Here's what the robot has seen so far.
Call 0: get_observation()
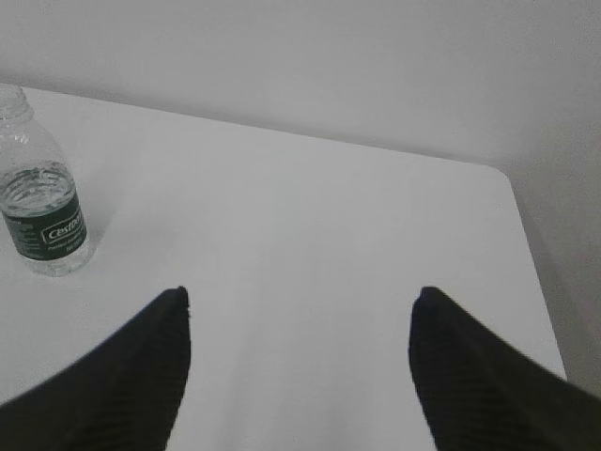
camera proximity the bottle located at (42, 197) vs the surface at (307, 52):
The bottle located at (42, 197).
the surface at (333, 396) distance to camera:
371 millimetres.
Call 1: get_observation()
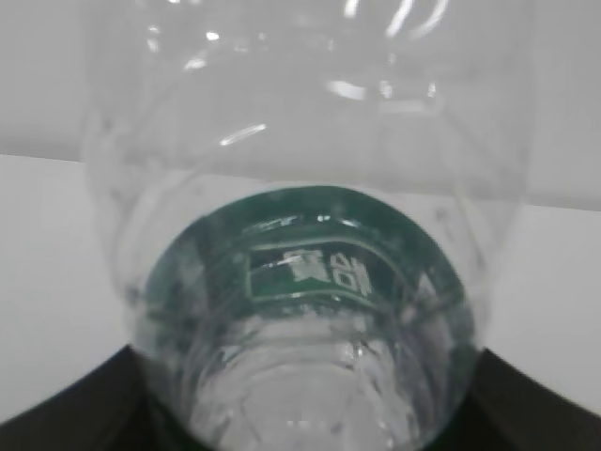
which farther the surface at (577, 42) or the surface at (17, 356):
The surface at (577, 42).
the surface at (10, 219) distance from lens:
351 millimetres.
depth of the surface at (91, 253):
324 millimetres.
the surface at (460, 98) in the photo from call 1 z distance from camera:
355 millimetres.
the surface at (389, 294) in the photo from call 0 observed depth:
448 millimetres.
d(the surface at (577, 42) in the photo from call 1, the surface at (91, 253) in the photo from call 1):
374 millimetres.
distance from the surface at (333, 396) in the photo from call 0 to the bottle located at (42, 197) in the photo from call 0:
281 millimetres.
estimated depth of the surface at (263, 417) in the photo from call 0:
353 millimetres.
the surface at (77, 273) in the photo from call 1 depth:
308 millimetres.
